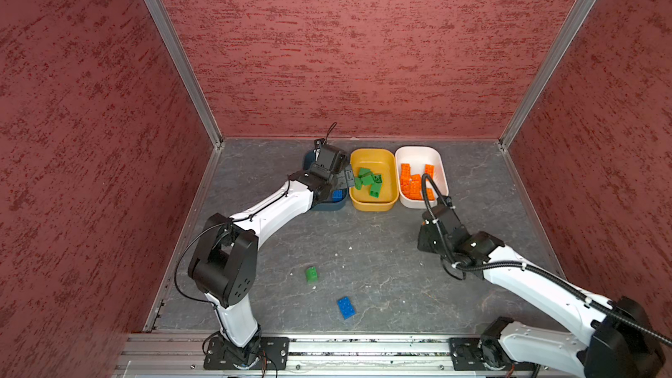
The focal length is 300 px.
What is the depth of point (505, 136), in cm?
122.7
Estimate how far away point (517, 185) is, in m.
1.139
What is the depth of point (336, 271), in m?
0.900
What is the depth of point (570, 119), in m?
0.916
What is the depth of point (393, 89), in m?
1.075
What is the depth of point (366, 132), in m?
1.248
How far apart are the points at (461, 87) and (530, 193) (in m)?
0.472
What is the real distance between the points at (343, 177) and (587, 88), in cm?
73.2
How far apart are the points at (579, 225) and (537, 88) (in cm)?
47.9
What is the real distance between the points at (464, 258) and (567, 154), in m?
0.598
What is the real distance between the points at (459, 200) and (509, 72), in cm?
46.6
